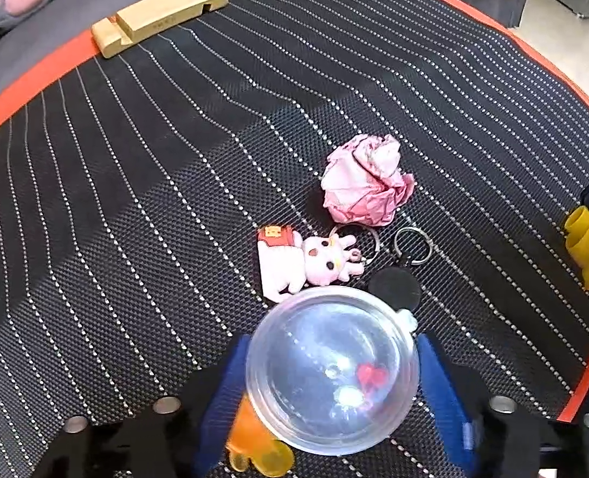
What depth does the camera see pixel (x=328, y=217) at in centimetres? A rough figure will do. About 16 cm
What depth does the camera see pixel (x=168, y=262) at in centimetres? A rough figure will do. About 15 cm
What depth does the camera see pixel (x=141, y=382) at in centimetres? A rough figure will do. About 13 cm
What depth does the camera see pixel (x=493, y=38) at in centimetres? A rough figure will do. About 25 cm
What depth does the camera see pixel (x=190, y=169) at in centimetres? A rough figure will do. About 17 cm
